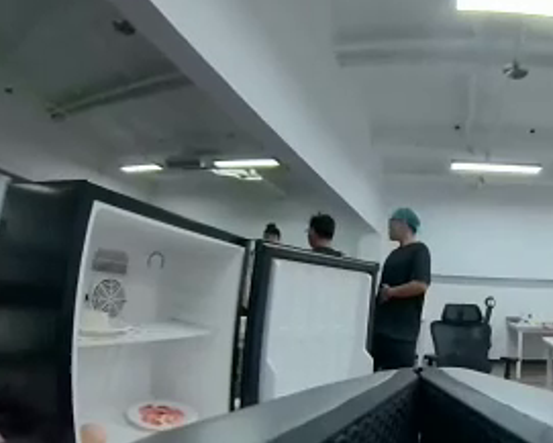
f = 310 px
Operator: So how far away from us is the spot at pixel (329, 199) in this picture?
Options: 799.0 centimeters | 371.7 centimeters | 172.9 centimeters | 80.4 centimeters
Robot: 371.7 centimeters
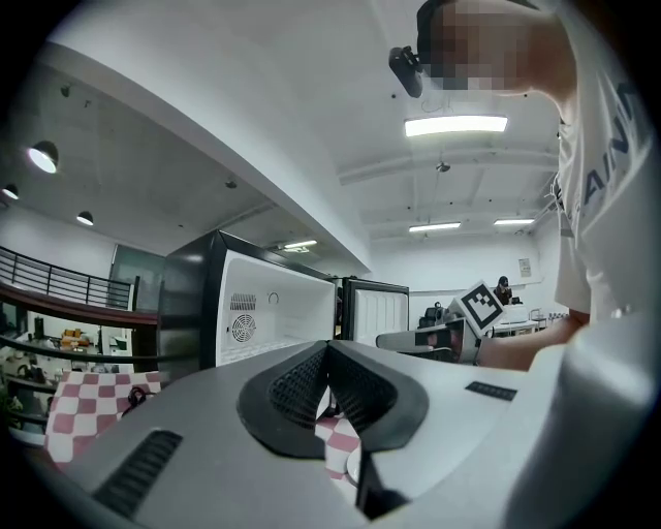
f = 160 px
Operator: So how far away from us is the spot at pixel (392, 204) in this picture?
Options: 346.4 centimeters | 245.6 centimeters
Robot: 346.4 centimeters
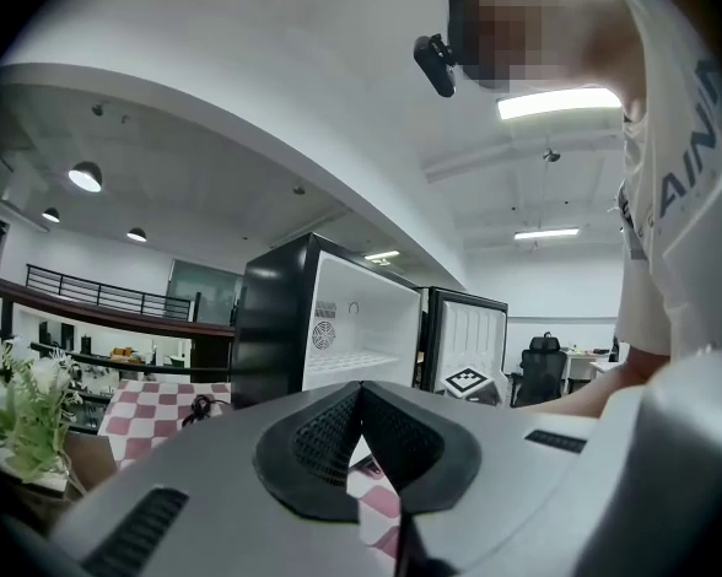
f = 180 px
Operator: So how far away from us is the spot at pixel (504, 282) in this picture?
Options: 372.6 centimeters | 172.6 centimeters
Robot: 372.6 centimeters
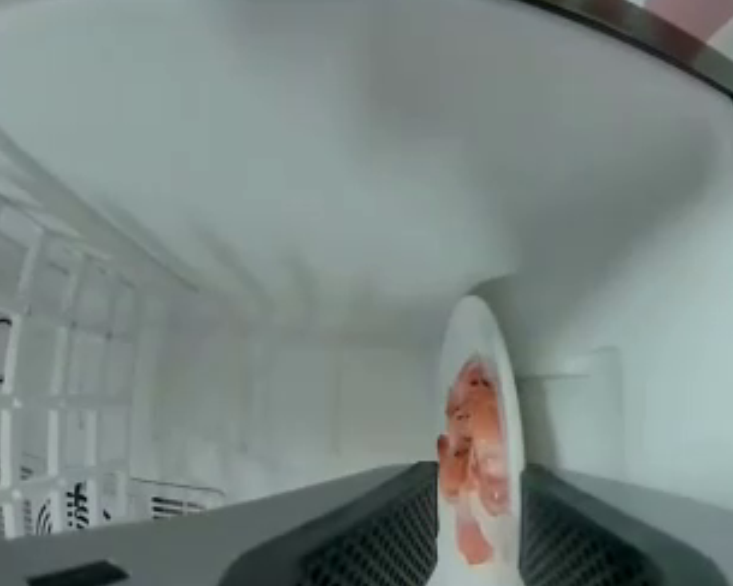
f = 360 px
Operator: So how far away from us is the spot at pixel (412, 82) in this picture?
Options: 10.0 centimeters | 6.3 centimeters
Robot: 6.3 centimeters
